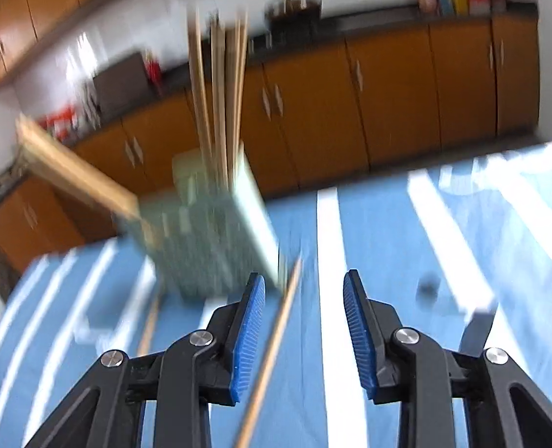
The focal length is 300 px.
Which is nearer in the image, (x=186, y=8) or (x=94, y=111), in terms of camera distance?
(x=186, y=8)

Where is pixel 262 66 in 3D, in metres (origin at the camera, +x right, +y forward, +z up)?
(-0.072, 1.192, 0.681)

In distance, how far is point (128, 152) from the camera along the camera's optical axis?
1435 millimetres

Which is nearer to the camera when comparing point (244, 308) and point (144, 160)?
point (244, 308)

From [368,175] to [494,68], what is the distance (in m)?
0.928

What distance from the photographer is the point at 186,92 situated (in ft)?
4.121

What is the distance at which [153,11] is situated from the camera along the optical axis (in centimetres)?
144.4

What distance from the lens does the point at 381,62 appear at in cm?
115.8

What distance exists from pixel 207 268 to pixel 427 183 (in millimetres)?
311

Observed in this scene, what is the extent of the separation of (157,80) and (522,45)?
215.8cm

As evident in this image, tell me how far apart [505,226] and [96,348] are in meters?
0.530

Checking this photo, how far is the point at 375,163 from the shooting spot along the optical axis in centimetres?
148.2

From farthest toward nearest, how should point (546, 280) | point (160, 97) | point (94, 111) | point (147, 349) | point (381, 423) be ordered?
point (94, 111), point (160, 97), point (147, 349), point (546, 280), point (381, 423)

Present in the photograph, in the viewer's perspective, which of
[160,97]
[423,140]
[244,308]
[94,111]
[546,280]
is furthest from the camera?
[94,111]

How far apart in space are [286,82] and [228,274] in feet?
3.798

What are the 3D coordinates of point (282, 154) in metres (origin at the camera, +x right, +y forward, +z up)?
(0.031, 1.454, 0.340)

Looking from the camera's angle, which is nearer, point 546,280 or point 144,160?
point 546,280

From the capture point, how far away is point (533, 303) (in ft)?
0.640

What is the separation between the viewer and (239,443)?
0.646 feet

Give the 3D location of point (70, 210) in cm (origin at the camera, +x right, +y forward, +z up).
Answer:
(-136.7, 167.0, 6.6)

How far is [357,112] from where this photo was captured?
4.309 feet

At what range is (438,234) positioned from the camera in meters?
0.307

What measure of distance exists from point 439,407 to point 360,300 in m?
0.050
